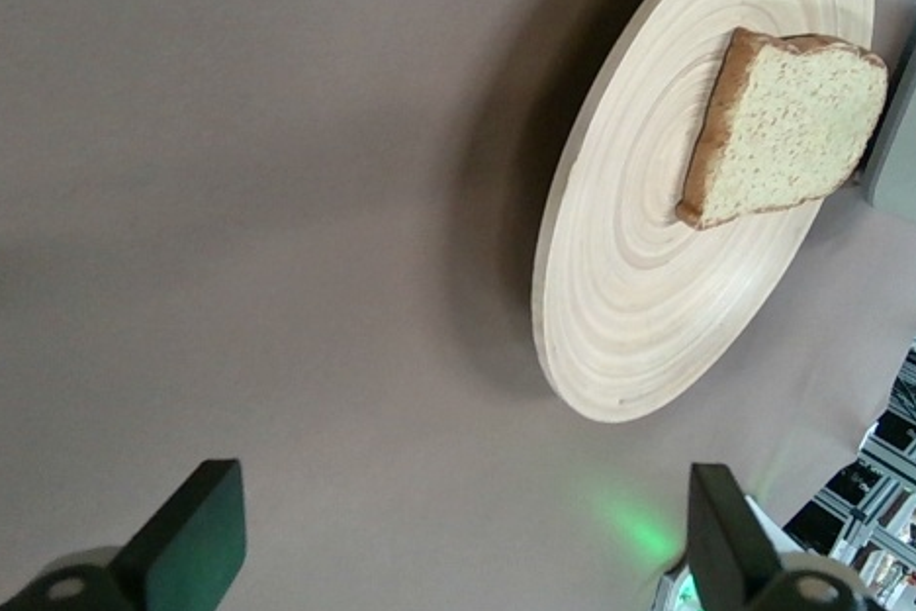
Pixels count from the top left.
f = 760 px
- Which half of a mirrored copy of this photo contains the toast, right or left?
= left
- Looking at a transparency of this image from the side where it reads correctly, is the toast to the left or right?
= right
